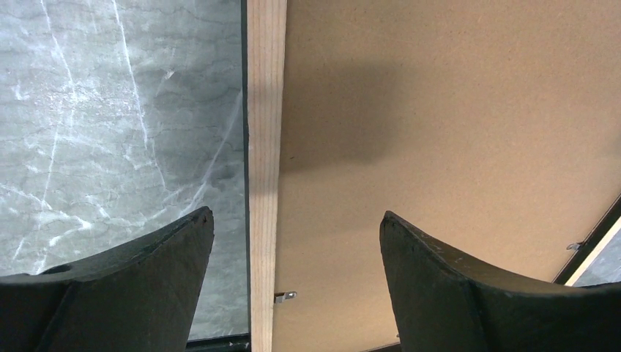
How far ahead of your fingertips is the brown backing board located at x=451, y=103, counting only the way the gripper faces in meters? 0.062 m
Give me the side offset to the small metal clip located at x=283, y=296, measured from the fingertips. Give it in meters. left by 0.013 m
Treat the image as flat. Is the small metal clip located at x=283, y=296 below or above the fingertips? below
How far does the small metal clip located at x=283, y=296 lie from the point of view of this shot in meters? 0.229 m
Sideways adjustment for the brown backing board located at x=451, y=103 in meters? right by 0.084 m
